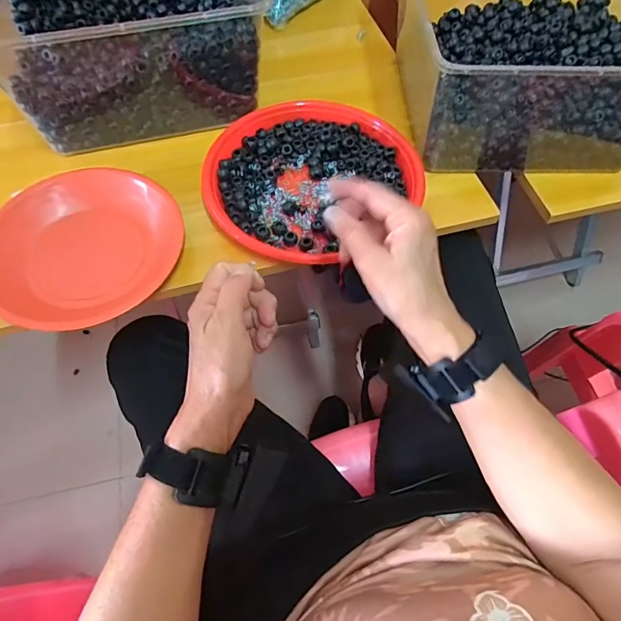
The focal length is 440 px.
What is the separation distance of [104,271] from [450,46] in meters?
0.51

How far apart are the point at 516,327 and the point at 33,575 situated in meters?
1.24

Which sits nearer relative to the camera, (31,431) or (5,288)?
(5,288)

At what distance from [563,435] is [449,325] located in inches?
4.45

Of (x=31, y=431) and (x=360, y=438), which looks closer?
(x=360, y=438)

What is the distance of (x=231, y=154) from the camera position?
0.51 metres

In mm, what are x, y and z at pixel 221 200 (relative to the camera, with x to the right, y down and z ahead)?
(-97, -119, 471)

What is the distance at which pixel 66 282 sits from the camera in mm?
428

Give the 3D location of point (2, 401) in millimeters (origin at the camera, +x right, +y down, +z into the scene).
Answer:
(-648, 190, 916)

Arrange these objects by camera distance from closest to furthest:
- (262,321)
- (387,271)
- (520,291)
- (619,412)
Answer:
(387,271), (262,321), (619,412), (520,291)

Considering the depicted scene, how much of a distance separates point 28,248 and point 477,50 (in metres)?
0.57

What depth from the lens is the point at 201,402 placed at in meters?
0.30

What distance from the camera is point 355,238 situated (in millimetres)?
338

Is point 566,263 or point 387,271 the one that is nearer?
point 387,271

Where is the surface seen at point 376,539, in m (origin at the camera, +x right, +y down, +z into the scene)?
(0.050, 0.175, 0.334)

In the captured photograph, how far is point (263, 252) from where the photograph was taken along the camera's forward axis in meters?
0.44

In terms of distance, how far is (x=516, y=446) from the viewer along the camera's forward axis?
314mm

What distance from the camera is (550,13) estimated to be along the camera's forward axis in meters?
0.56

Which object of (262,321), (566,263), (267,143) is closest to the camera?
(262,321)

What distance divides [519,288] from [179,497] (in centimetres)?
113.3

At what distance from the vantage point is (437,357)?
328mm

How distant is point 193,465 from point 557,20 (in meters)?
0.66

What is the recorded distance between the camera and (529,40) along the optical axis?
531 millimetres
